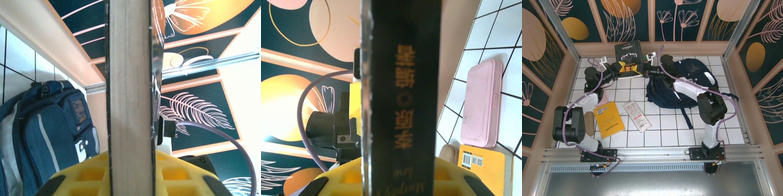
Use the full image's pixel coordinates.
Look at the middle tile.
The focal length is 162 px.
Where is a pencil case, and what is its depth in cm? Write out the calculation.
Location: (481, 106)
Opposite edges: (478, 146), (487, 59)
Span in pixels = √((487 - 478)² + (146 - 59)²) = 87 px
Real span ≈ 20.4 cm
Depth = focal length × real span / span in pixels = 162 × 20.4 / 87 = 38.0 cm
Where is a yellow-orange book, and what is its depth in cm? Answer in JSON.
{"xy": [483, 165], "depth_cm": 33.5}
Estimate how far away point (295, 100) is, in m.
0.594
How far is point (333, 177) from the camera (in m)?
0.063
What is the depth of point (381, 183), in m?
0.045
